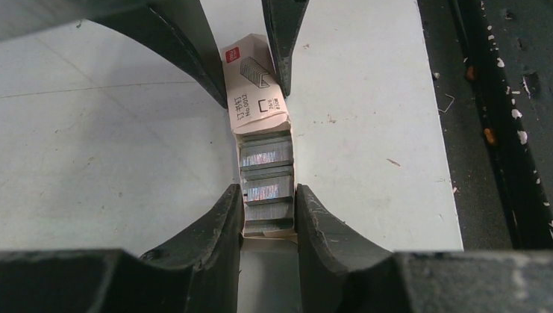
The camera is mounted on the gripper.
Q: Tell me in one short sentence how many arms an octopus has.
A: An octopus has eight arms.
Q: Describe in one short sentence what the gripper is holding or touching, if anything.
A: The gripper is touching a small, pale box with dark printing and a red mark on it.
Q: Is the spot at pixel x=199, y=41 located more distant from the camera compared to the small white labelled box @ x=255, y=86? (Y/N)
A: N
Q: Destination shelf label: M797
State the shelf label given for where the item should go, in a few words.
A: Shelf label M797
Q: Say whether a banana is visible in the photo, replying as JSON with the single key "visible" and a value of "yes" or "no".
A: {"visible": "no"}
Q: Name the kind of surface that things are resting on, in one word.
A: Table
